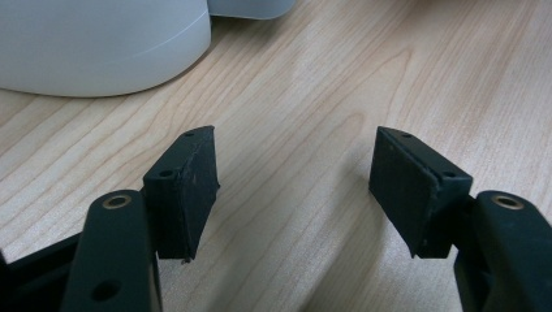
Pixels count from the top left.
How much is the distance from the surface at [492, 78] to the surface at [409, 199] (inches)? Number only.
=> 4
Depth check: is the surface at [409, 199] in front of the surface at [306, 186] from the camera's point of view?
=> yes
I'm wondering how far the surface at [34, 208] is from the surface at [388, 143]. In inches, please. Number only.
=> 5
